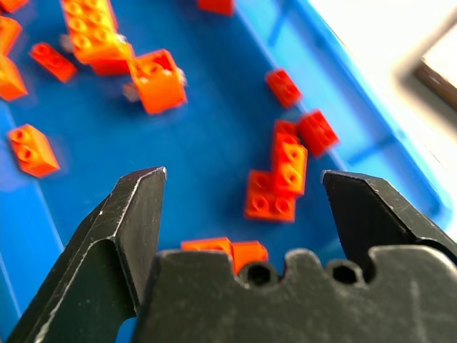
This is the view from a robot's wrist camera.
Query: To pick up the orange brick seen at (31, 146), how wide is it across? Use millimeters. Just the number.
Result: 23
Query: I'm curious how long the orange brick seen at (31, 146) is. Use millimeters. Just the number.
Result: 35
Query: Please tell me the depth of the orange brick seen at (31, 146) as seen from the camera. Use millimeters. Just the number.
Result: 182
